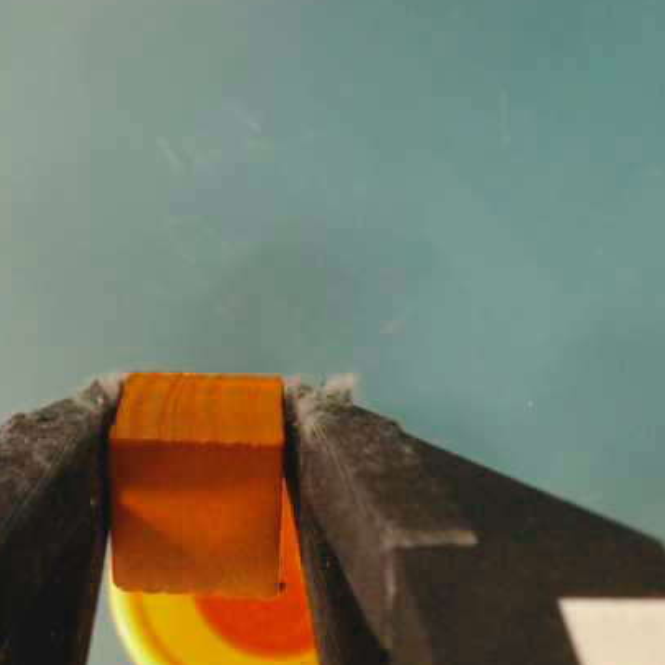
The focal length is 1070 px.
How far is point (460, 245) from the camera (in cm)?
28.6
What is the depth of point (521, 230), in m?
0.284
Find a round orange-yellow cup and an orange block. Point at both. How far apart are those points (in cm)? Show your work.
Round orange-yellow cup: pixel (220, 664), depth ~ 22.9 cm
Orange block: pixel (197, 478), depth ~ 13.2 cm
Offset across the image ~ 5.0 cm
Depth offset = 22.9 - 13.2 = 9.7 cm
Distance = sqrt(offset across the image**2 + depth offset**2) = sqrt(5.0**2 + 9.7**2) = 10.9 cm
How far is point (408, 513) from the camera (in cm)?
9.8
